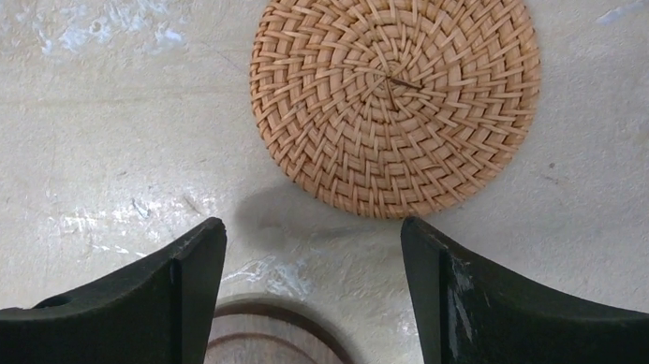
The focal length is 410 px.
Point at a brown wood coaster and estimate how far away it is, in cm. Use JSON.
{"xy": [270, 358], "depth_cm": 16.2}
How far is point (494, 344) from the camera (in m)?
0.074
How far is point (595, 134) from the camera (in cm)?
14.0
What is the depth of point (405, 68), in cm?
14.3
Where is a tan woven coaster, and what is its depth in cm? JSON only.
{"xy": [396, 68], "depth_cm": 14.3}
